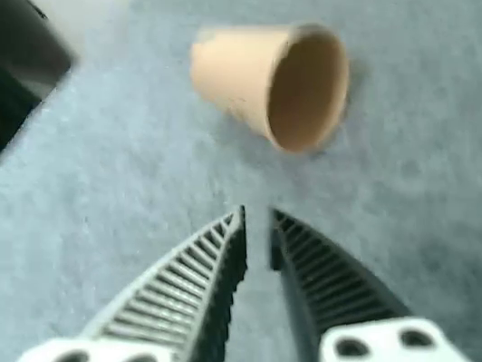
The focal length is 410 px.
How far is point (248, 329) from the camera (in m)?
0.22
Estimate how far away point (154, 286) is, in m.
0.09
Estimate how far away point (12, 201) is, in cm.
32.3
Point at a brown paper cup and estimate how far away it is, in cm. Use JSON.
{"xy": [240, 68], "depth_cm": 21.9}
